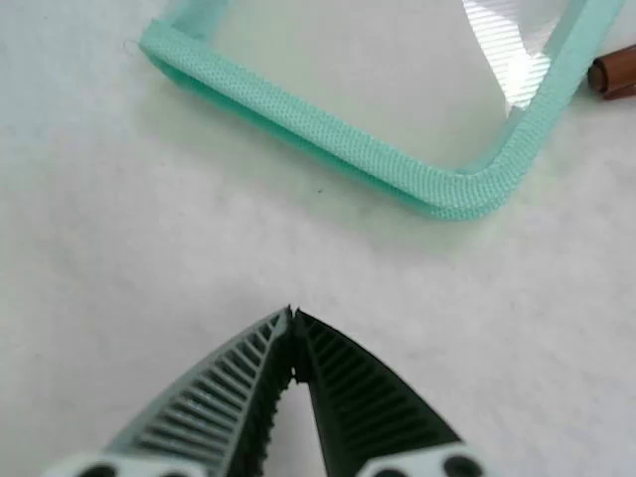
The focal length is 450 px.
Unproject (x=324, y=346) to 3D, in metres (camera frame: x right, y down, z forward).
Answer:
(0.001, 0.027, 0.116)

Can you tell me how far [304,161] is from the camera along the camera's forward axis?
0.531 ft

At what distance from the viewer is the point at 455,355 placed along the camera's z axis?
5.49 inches

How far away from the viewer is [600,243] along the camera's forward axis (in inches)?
5.59

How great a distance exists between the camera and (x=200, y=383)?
97mm

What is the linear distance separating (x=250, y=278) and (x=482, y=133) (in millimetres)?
94

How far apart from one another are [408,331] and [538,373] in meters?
0.039

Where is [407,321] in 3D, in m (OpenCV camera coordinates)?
(0.029, 0.026, 0.147)

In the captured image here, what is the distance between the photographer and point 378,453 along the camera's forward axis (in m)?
0.082

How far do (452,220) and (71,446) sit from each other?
154 mm

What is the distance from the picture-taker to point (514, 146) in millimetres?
143

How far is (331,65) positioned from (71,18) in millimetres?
120

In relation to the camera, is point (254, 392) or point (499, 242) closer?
point (254, 392)

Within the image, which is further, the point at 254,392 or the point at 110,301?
the point at 110,301

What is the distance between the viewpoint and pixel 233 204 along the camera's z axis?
0.163m

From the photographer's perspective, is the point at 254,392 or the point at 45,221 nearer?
the point at 254,392

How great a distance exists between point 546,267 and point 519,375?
35 mm

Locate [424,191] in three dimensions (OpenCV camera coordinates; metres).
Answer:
(0.034, -0.016, 0.142)

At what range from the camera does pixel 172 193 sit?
168 millimetres

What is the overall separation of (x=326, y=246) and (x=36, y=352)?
11.4 cm

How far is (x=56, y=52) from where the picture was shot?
192 millimetres
